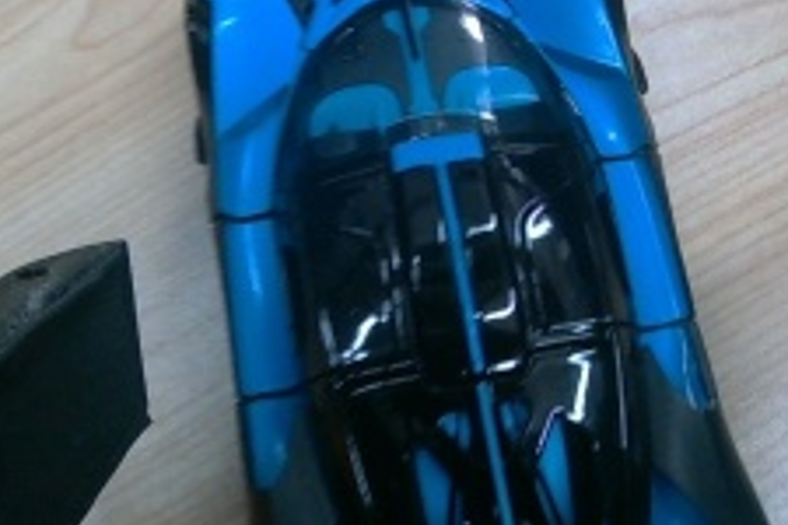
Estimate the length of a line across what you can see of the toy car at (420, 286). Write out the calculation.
True size ≈ 6.1 cm
Endpoints: (227, 309), (676, 256)
Size in pixels = sqrt((676 - 227)^2 + (309 - 256)^2) = 452 px
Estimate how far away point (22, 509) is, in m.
0.07
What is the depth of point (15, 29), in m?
0.14
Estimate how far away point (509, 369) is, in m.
0.09
